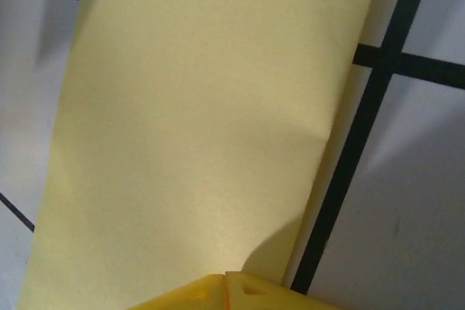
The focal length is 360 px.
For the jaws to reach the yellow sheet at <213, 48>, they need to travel 0 centimeters left, 6 centimeters up and 3 centimeters forward.
